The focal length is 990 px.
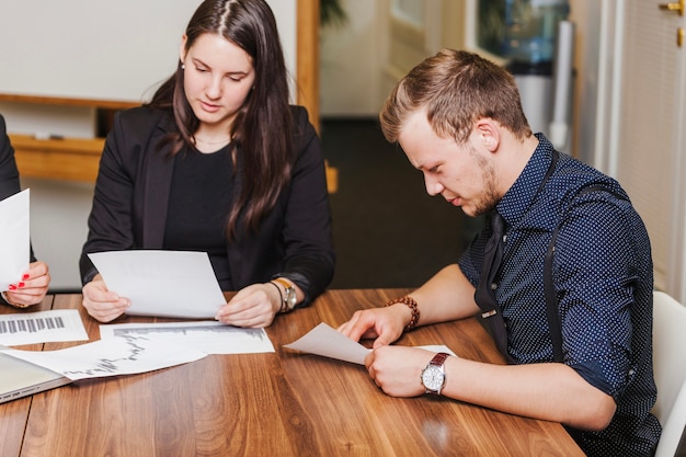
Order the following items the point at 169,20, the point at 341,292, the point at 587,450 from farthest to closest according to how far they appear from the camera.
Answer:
the point at 169,20
the point at 341,292
the point at 587,450

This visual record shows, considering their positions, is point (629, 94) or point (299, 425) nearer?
point (299, 425)

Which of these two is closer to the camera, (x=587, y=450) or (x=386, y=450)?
(x=386, y=450)

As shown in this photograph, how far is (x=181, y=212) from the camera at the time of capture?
2.51 metres

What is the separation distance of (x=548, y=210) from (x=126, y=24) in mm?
2013

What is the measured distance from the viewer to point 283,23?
3.26m

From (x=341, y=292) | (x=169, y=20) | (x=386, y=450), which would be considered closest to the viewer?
(x=386, y=450)

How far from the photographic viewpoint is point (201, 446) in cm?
151

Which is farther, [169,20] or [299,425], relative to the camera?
[169,20]

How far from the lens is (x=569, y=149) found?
4.99m

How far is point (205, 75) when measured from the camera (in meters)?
2.34

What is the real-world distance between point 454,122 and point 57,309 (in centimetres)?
96

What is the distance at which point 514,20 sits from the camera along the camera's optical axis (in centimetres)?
520

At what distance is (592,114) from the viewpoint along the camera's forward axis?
4.76m

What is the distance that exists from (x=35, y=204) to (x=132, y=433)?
8.64 ft

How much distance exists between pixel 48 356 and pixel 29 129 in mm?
2122

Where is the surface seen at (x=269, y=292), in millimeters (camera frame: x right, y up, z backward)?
(-157, -135, -2107)

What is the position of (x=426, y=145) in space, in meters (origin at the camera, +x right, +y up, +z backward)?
(0.15, 0.15, -1.80)

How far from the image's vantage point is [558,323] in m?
1.76

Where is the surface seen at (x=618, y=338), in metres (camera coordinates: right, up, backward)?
(0.45, -0.18, -1.61)

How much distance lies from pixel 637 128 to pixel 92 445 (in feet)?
10.8

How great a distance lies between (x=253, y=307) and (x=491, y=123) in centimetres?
63

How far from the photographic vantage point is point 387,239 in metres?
5.43
